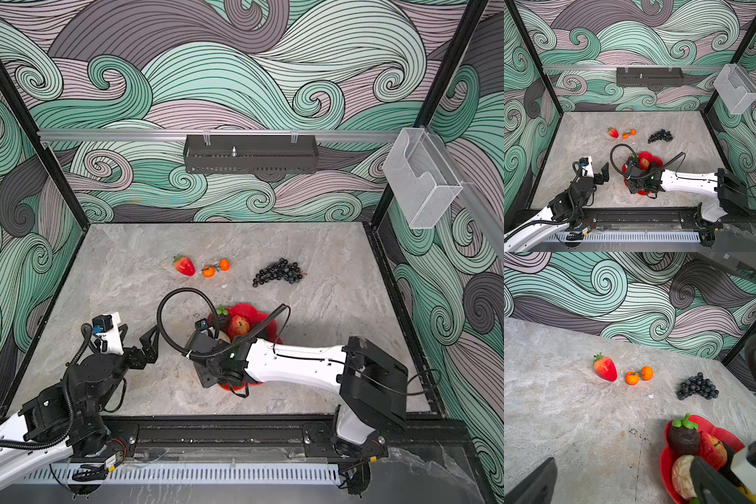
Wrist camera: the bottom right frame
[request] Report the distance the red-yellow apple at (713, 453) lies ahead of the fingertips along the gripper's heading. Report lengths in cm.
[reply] Roughly 11.9 centimeters.
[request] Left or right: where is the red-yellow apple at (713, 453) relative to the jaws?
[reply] Pretty sure it's right.
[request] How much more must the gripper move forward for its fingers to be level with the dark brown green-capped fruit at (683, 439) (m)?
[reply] Approx. 0.126 meters.
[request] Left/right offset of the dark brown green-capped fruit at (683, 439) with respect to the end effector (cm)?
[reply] I'd say 11.4 centimeters to the right.
